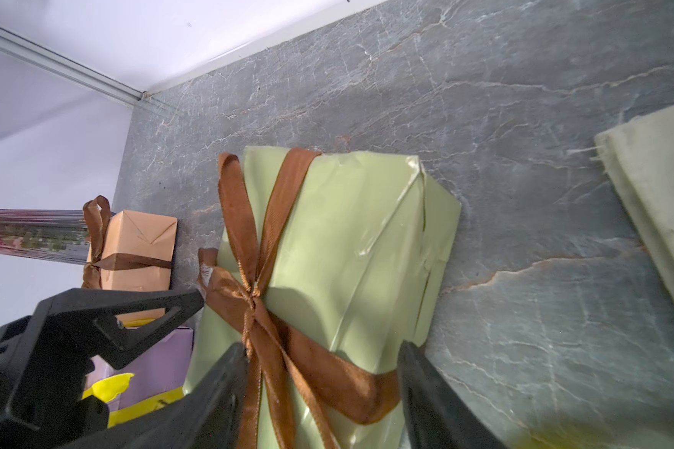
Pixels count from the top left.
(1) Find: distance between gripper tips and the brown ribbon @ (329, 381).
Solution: 0.016 meters
